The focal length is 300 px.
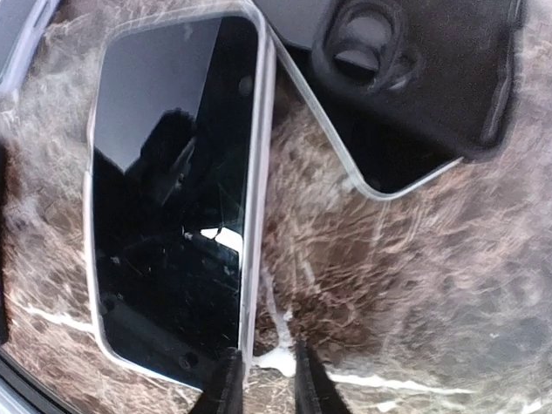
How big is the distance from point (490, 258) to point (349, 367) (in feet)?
0.25

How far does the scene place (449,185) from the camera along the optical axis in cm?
10.4

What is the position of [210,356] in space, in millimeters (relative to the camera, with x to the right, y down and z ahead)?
(-26, 60, 107)

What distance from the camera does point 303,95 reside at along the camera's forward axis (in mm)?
107

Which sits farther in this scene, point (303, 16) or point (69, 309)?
point (69, 309)

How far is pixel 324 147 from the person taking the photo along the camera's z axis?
10.9cm

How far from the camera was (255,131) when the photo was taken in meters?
0.10

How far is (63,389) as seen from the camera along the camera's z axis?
0.459 ft

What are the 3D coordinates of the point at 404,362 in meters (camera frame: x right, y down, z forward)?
(0.057, 0.068, 0.112)

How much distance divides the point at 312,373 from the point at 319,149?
76mm

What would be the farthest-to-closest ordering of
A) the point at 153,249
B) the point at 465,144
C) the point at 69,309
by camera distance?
the point at 69,309, the point at 153,249, the point at 465,144

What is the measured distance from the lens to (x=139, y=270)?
107 millimetres

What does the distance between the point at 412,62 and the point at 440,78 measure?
1.2cm

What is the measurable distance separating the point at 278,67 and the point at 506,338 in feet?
0.53

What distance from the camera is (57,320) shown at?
0.13 meters

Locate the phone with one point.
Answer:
(167, 199)

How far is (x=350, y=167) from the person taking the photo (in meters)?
0.10

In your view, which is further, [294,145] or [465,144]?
[294,145]
